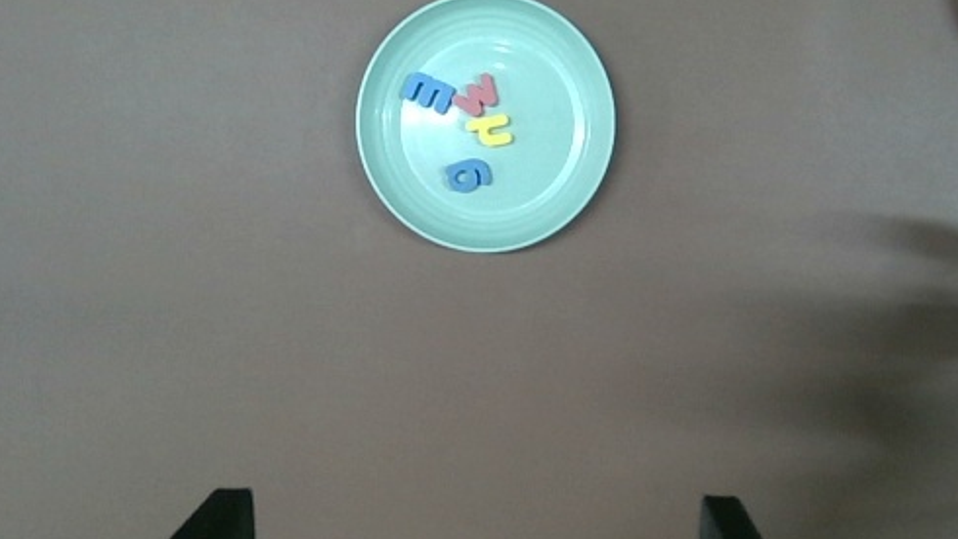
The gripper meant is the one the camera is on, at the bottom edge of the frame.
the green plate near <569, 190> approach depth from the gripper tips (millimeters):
439
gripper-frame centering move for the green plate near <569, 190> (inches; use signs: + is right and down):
[+1.7, -2.7]
